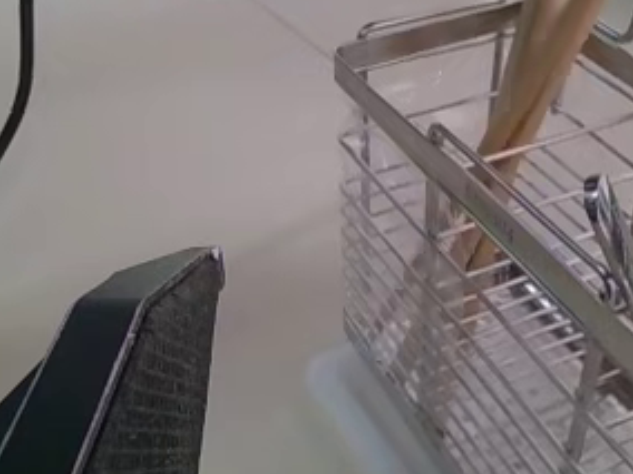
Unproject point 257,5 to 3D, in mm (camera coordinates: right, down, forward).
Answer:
(-44, -173, 653)

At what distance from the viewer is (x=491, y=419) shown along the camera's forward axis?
0.270m

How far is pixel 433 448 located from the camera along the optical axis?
12.96 inches

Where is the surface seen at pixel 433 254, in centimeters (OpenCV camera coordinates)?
(3.6, 0.5, 27.4)

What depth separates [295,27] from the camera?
62.3 cm

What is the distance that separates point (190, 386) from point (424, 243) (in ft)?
0.632

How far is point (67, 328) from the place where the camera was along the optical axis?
0.251ft

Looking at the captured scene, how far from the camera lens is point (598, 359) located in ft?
0.662

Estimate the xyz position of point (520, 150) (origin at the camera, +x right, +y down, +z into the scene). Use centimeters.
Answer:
(6.7, -2.9, 28.8)

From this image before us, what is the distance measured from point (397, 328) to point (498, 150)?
8.7 cm

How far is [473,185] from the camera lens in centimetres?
22.3

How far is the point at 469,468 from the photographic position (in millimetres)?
308

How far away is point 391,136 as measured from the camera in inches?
10.38

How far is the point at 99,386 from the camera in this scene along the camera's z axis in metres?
0.069

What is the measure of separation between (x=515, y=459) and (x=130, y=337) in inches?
9.08

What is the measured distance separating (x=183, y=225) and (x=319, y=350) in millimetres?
109

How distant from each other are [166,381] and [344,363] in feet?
0.959
